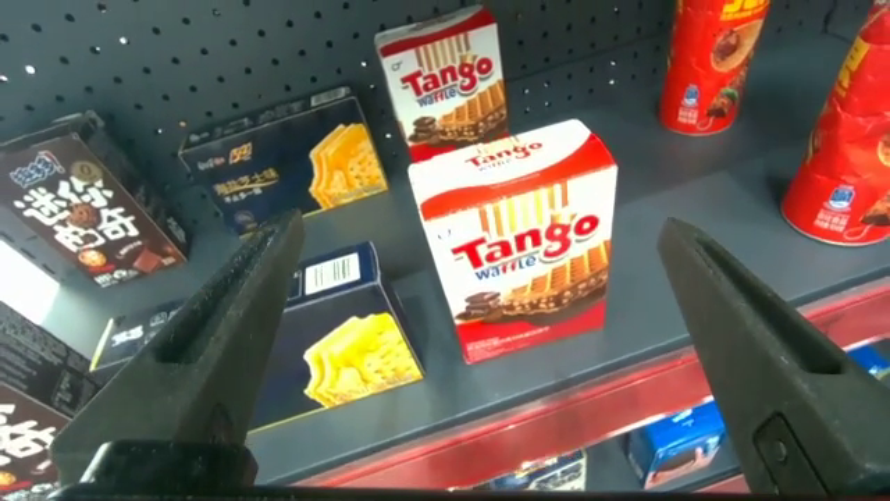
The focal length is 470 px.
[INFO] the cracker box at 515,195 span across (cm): 9.7
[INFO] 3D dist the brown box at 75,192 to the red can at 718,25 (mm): 531
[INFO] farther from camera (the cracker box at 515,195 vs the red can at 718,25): red can
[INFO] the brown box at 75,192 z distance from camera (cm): 37.3
